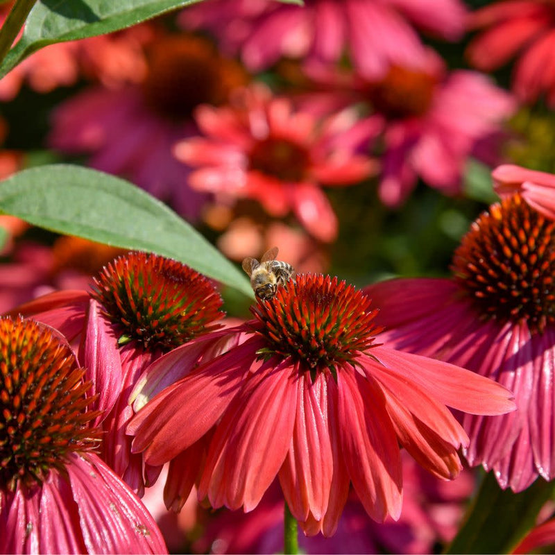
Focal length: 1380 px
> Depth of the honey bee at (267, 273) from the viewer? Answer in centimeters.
37.0 cm.
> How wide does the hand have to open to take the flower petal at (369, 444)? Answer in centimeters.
I'd say 1.3 cm.
